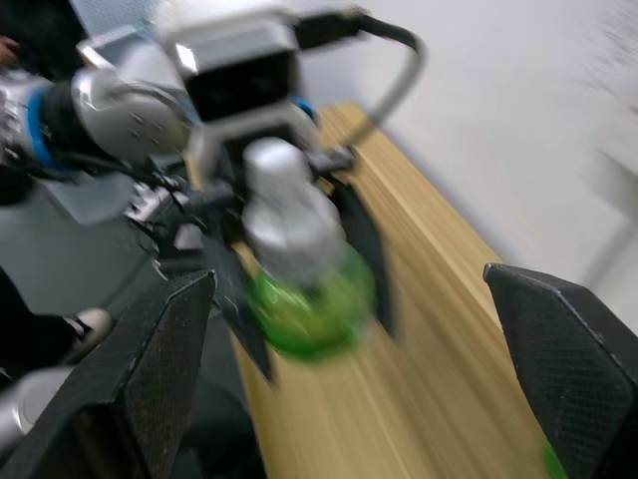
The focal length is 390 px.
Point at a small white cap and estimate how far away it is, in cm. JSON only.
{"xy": [291, 220], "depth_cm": 12.7}
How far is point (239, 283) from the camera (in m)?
0.159
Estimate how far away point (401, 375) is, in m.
0.332
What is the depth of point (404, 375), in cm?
33.1
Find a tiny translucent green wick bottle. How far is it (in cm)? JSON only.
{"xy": [313, 284], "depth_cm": 14.3}
